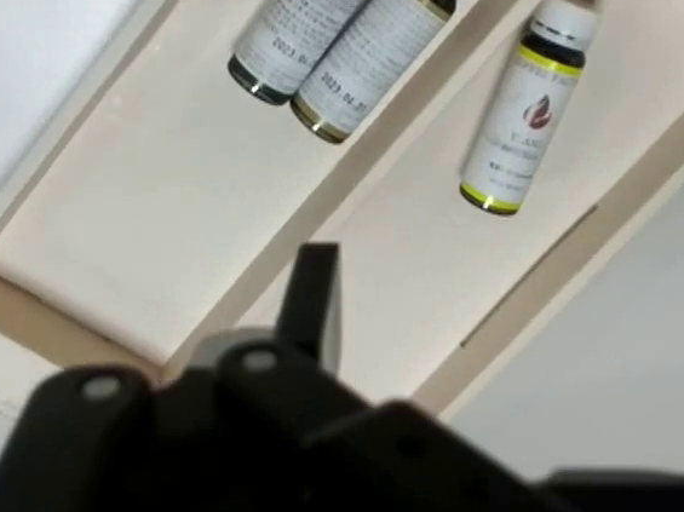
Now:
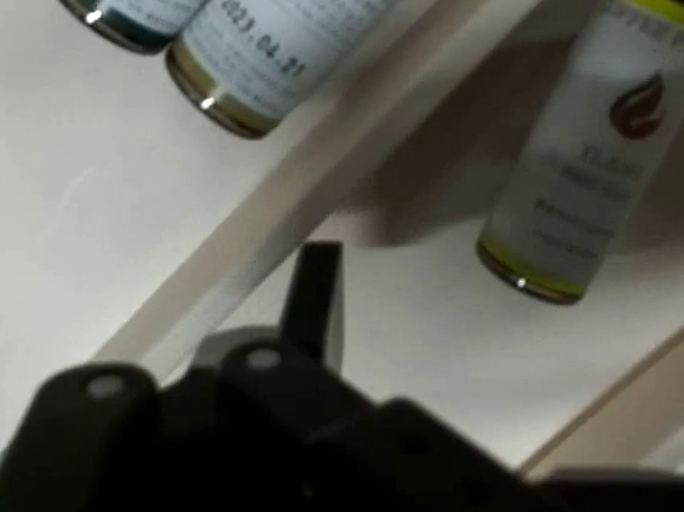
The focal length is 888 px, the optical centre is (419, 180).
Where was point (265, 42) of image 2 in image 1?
[347, 97]
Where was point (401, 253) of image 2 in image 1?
[417, 194]
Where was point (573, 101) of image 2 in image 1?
[503, 111]
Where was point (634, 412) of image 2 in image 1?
[550, 273]
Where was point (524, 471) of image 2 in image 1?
[492, 314]
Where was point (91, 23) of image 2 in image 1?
[253, 92]
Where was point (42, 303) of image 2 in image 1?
[216, 241]
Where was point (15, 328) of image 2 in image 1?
[200, 257]
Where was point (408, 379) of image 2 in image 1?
[423, 267]
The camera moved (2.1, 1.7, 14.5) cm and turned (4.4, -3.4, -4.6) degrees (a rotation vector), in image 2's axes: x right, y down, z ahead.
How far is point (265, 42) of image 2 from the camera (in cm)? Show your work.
In image 1: (347, 97)
Lens distortion: small
With the camera's turn undone = (347, 97) rotated by (-4.4, 3.4, 4.6) degrees = (404, 162)
Disparity in x = 404 - 265 = 139 px
Pixels from centre = 404 - 419 = -15 px
Depth = (focal length * move right - pixels from centre * move ahead) / disparity = (888 * 2.1 - (-15) * 14.5) / 139 = (1864.8 - (-217.5)) / 139 = 2082.3 / 139 = 15.0 cm
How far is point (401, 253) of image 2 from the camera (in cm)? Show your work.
In image 1: (417, 194)
Lens distortion: small
With the camera's turn undone = (417, 194) rotated by (-4.4, 3.4, 4.6) degrees = (466, 264)
Disparity in x = 466 - 401 = 65 px
Pixels from centre = 466 - 419 = 47 px
Depth = (focal length * move right - pixels from centre * move ahead) / disparity = (888 * 2.1 - 47 * 14.5) / 65 = (1864.8 - 681.5) / 65 = 1183.3 / 65 = 18.2 cm
